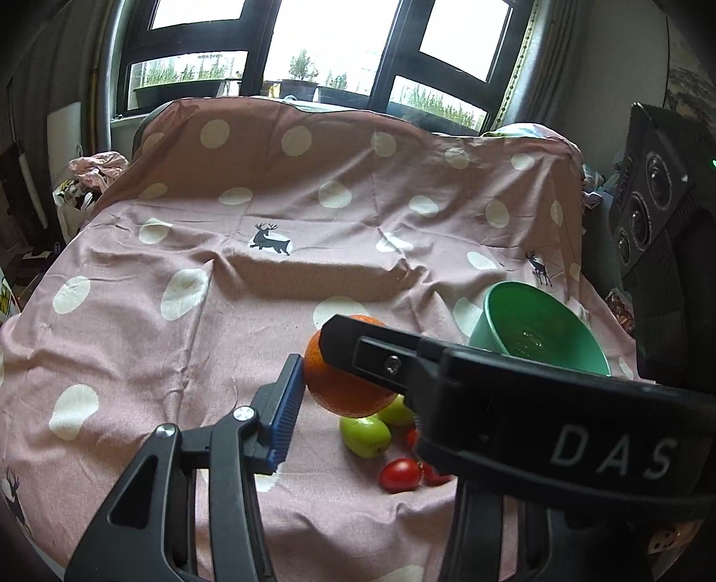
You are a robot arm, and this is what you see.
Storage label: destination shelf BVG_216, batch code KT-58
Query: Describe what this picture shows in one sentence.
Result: A black gripper holds a round orange fruit above a pink cloth with white spots and deer, with small green and red fruits and a green bowl nearby and windows behind.
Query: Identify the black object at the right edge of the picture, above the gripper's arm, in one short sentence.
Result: It looks like a black speaker with round drivers on its front.
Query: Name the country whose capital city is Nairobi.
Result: Kenya
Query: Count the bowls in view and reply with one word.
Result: One
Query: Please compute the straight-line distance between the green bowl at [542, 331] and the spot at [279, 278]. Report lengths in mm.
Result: About 368 millimeters.
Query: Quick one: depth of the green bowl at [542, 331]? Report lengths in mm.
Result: About 332 millimeters from the camera.
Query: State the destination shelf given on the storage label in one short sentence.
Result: The destination shelf is BVG_216.
